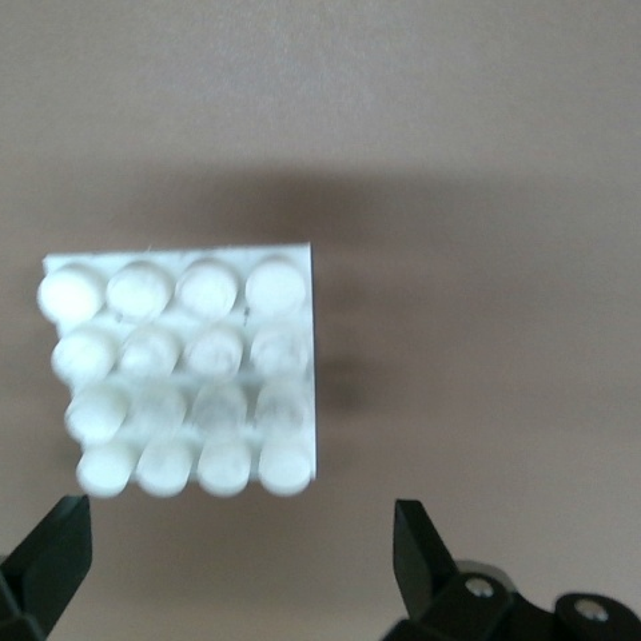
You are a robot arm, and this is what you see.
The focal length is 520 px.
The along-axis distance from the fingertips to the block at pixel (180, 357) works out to 102 mm.
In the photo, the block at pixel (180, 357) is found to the left of the gripper.
